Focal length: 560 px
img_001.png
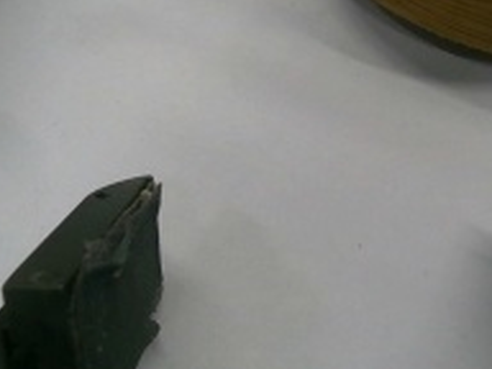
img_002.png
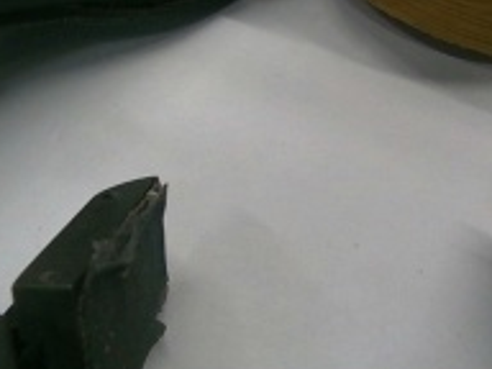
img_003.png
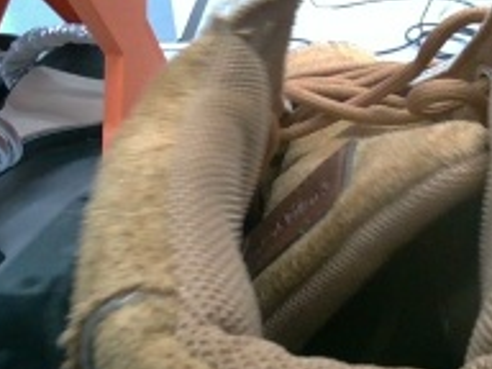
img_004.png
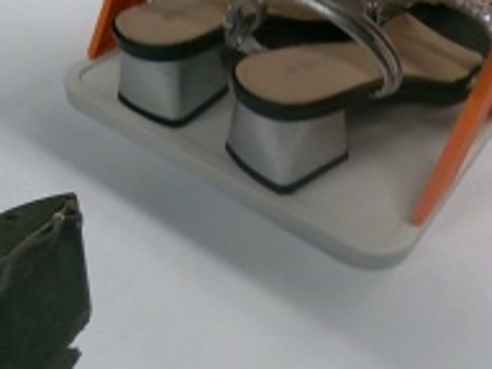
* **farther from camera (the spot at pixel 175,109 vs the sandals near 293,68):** the spot at pixel 175,109
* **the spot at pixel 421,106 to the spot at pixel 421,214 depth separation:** 2.9 in
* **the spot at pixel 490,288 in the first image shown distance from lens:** 4.0 in
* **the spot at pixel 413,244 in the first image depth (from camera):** 4.2 in
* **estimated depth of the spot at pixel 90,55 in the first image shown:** 5.7 in
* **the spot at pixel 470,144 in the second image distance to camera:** 4.7 in
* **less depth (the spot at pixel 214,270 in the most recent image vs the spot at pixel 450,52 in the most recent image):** the spot at pixel 214,270 in the most recent image
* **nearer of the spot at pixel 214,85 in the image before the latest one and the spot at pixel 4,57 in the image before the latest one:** the spot at pixel 214,85 in the image before the latest one
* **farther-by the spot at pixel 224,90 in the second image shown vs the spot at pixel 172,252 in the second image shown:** 0.9 in
